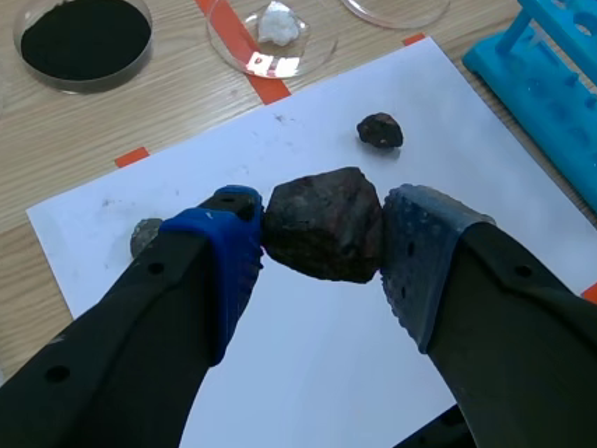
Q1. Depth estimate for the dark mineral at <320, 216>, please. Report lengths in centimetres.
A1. 13.4 cm

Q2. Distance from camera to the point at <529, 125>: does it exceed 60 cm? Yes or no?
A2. No

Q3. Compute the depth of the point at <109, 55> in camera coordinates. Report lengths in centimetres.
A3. 35.0 cm

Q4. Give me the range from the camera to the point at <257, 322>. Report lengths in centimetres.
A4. 29.5 cm

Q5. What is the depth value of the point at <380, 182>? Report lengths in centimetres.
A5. 34.2 cm

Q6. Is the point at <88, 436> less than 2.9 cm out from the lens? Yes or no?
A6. No

